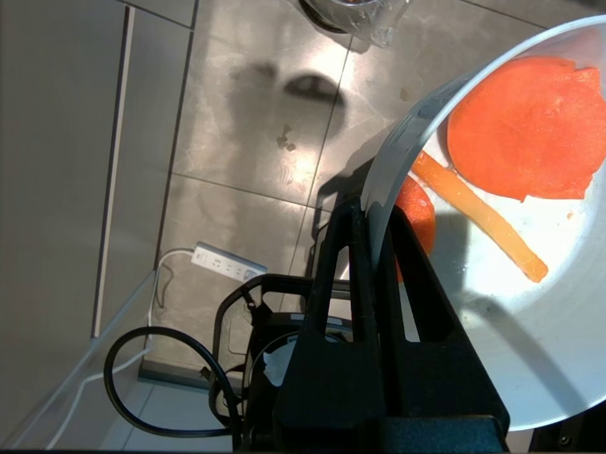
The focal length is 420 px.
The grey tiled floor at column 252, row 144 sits 112.8 cm from the camera.
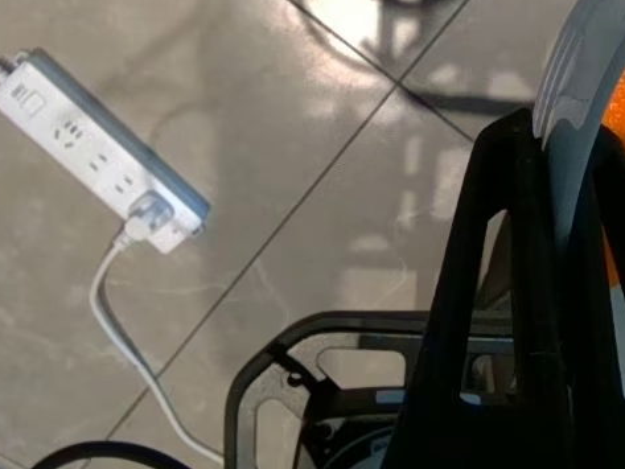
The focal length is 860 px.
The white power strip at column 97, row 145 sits 82.7 cm from the camera.
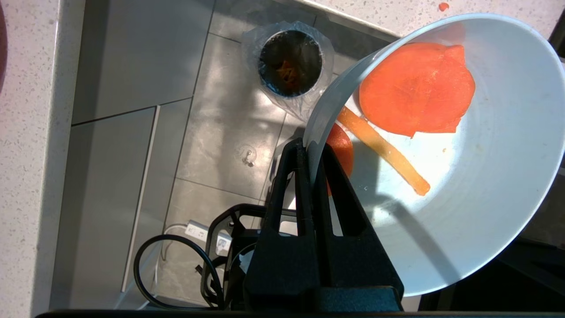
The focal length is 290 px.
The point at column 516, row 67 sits 12.1 cm from the camera.
